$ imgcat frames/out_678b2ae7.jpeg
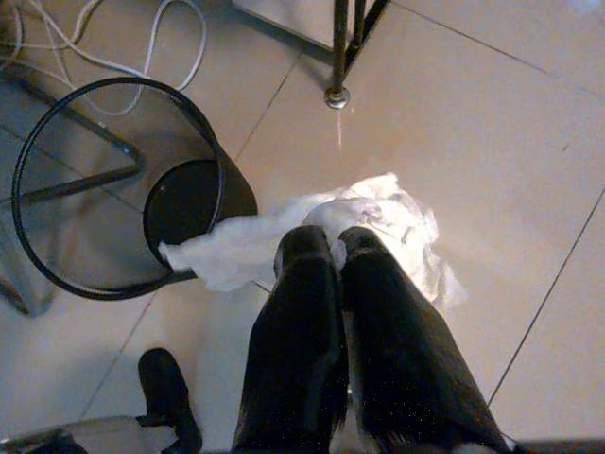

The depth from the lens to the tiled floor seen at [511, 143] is 667 millimeters.
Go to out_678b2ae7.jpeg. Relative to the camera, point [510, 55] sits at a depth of 689 millimeters.
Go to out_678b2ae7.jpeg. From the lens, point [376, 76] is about 702 millimeters away.
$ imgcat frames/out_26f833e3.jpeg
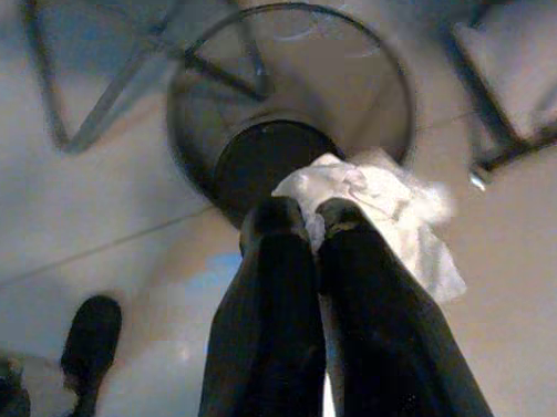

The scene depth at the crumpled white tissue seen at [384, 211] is 123 millimeters.
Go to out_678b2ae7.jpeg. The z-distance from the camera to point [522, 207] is 649 millimeters.
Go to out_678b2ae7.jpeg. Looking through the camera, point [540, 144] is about 661 millimeters away.
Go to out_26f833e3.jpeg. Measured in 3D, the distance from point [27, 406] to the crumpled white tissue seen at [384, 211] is 383 millimeters.
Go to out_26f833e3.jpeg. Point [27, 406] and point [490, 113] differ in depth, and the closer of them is point [27, 406].
